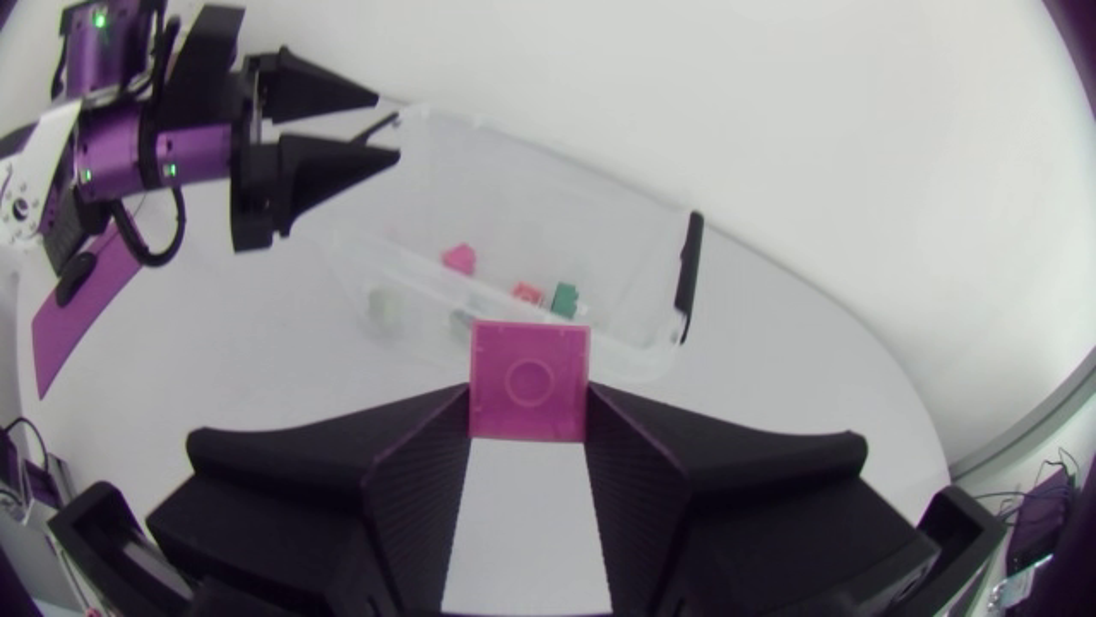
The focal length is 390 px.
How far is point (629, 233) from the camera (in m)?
0.351
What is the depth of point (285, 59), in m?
0.180
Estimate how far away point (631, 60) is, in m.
0.464
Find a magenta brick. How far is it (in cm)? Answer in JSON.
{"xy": [533, 381], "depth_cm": 9.0}
